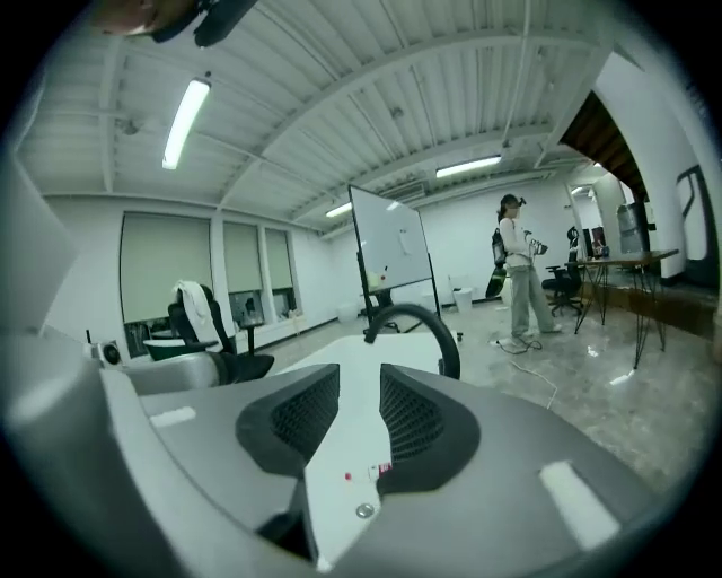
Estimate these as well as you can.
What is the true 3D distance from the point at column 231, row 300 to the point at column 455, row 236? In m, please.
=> about 4.991 meters
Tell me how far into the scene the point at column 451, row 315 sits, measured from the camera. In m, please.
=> about 3.145 meters
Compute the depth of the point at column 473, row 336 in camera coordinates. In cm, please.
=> about 197.9 centimeters
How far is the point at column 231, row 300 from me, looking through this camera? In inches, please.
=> about 113.2 inches
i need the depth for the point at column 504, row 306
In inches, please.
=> about 109.8 inches
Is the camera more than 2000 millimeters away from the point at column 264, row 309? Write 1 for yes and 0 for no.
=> 1
